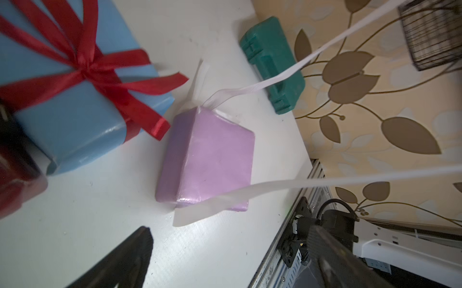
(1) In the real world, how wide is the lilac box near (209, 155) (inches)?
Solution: 5.7 in
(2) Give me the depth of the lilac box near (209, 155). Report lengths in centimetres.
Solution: 23.5 cm
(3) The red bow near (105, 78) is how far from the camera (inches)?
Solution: 6.3 in
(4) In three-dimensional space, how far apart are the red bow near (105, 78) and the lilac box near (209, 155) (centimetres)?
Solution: 14.3 cm
